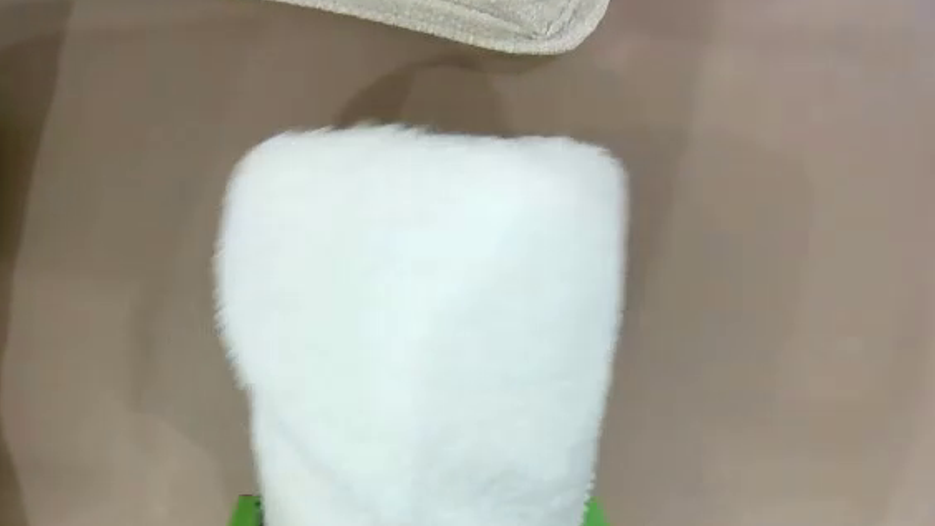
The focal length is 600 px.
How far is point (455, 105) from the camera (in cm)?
13.9
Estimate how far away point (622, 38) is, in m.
0.134
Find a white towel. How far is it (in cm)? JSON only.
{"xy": [421, 286], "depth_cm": 8.3}
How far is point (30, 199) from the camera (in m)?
0.140
